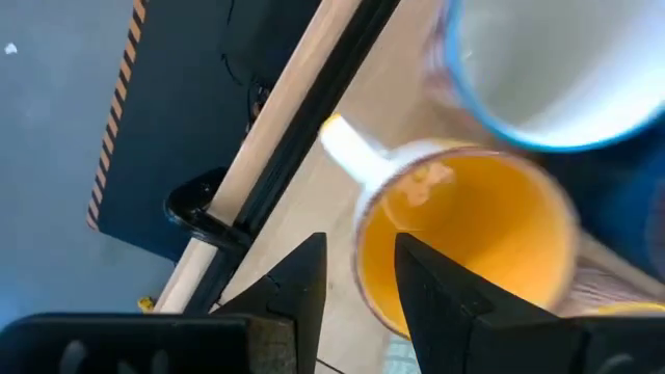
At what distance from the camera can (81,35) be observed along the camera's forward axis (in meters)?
1.062

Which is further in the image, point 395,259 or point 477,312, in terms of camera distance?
point 395,259

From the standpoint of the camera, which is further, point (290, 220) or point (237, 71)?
point (237, 71)

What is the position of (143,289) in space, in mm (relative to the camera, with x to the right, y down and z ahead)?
(-739, 385, 1292)

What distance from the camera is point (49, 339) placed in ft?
0.112

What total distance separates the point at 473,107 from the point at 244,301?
10.2 cm

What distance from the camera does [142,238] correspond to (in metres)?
1.213

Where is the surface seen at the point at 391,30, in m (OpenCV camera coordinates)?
(0.034, -0.097, 0.204)

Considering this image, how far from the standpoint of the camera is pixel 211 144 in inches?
42.08

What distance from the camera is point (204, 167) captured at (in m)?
1.095

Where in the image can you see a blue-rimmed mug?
(562, 72)

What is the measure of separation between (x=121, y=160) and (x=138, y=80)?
281 millimetres

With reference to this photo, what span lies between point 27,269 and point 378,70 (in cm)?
169.5

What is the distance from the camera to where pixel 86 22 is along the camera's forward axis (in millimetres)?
1050

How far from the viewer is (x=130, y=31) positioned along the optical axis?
1.041 meters

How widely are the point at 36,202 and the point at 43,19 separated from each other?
2.086ft

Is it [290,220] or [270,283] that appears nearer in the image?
[270,283]

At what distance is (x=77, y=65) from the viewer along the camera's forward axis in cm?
108.7
